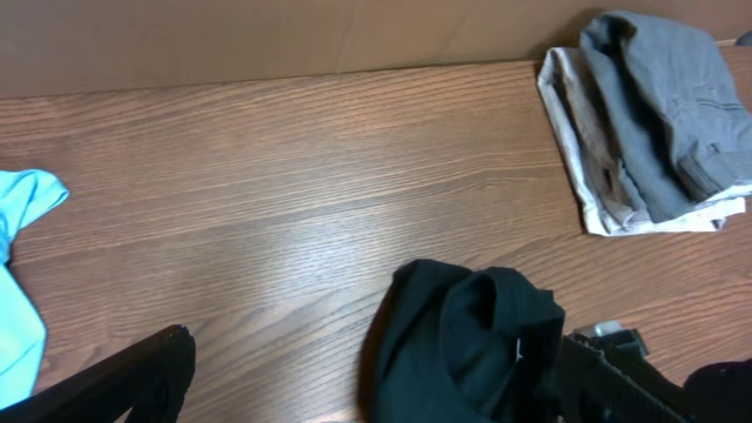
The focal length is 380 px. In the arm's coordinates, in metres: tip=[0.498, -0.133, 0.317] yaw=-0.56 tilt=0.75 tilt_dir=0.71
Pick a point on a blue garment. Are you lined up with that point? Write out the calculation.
Blue garment: pixel (32, 192)
Spot straight below the gripper: (290, 319)
Offset right in the image ≈ -0.246 m
Offset up in the image ≈ 0.114 m
Image right, in the arm's axes = (cos(yaw), sin(yaw)) = (cos(-0.56), sin(-0.56)) = (0.847, -0.531)
Image up, in the arm's axes = (-sin(yaw), cos(yaw)) = (0.531, 0.847)
Move = offset right * image right + offset up * image up = -0.246 * (0.847, -0.531) + 0.114 * (0.531, 0.847) = (-0.148, 0.227) m
Goal = tip + move = (0.498, -0.133) + (-0.148, 0.227) = (0.350, 0.094) m
Length of the move = sqrt((-0.148)^2 + 0.227^2) = 0.271 m
Lined up (within 0.02 m)? 0.271 >= 0.02, so no
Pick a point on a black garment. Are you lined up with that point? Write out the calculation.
Black garment: pixel (468, 351)
Spot straight below the gripper: (290, 319)
Offset right in the image ≈ 0.188 m
Offset up in the image ≈ -0.032 m
Image right, in the arm's axes = (cos(yaw), sin(yaw)) = (cos(-0.56), sin(-0.56)) = (0.847, -0.531)
Image up, in the arm's axes = (-sin(yaw), cos(yaw)) = (0.531, 0.847)
Move = offset right * image right + offset up * image up = 0.188 * (0.847, -0.531) + (-0.032) * (0.531, 0.847) = (0.142, -0.127) m
Goal = tip + move = (0.498, -0.133) + (0.142, -0.127) = (0.640, -0.260) m
Length of the move = sqrt(0.142^2 + (-0.127)^2) = 0.191 m
Lined up (within 0.02 m)? 0.191 >= 0.02, so no
